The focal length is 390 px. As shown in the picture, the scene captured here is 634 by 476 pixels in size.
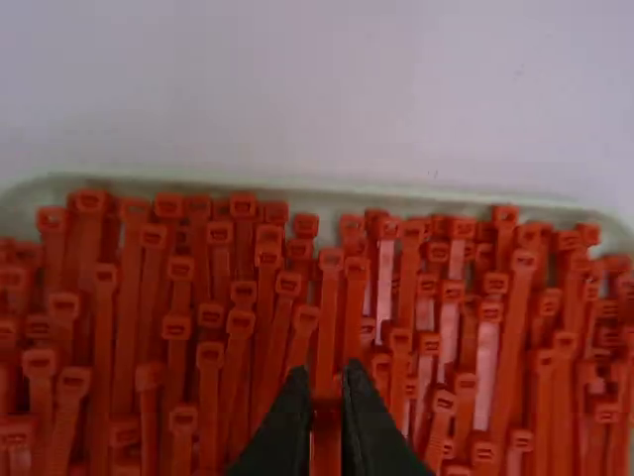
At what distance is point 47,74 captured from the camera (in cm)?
14.1

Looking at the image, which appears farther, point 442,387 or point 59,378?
point 442,387

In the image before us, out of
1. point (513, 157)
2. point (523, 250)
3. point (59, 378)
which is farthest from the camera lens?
point (513, 157)

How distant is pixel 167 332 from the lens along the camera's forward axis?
5.18 inches

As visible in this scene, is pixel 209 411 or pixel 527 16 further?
pixel 527 16

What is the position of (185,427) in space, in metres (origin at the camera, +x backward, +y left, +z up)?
(-0.131, 0.048, -0.063)

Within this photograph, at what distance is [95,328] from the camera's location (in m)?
0.129

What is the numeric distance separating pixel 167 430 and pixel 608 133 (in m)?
0.227

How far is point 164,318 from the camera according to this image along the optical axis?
0.132 metres

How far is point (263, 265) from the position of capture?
0.137 metres

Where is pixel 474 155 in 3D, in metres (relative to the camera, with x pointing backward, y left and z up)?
(-0.169, -0.065, 0.038)

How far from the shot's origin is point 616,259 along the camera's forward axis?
0.549 feet

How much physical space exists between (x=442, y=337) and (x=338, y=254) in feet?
0.173

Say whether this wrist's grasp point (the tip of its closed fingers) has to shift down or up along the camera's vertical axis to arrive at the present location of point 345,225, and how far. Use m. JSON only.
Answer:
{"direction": "up", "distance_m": 0.041}

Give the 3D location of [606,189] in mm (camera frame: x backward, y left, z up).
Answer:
(-179, -132, 24)

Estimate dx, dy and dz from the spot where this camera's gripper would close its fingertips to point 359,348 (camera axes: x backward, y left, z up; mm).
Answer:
(-49, -12, -5)

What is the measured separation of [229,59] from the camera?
0.153m

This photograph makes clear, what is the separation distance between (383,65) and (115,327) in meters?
0.146

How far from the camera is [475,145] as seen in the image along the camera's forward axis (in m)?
0.169

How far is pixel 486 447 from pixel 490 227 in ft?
0.280

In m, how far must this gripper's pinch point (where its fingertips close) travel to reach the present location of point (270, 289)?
0.052

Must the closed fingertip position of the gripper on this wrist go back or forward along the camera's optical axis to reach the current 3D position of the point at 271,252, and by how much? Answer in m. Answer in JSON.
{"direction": "forward", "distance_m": 0.042}

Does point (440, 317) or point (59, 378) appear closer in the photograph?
point (59, 378)

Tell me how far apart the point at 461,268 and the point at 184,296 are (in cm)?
10.5

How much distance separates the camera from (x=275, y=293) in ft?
0.461

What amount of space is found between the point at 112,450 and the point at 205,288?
0.061 m

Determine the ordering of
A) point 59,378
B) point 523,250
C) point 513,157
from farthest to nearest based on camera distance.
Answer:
point 513,157 → point 523,250 → point 59,378
